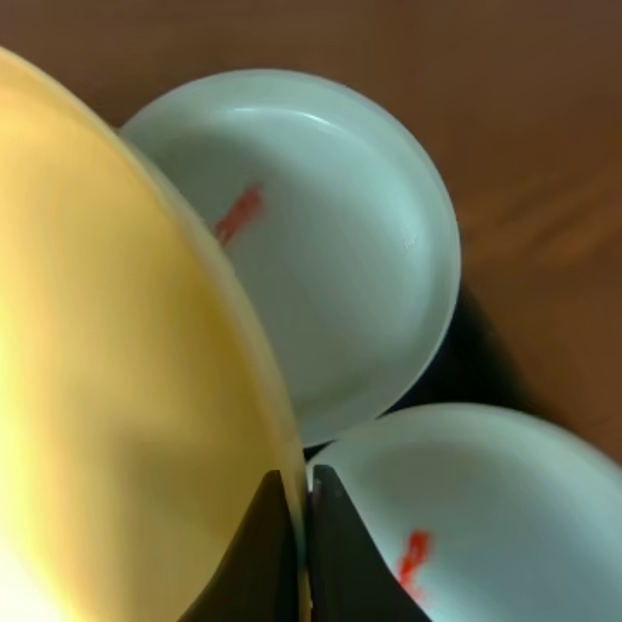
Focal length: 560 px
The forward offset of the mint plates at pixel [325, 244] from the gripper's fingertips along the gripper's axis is 210 mm.
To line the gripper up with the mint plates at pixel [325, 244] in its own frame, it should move 20 mm right and 20 mm down.
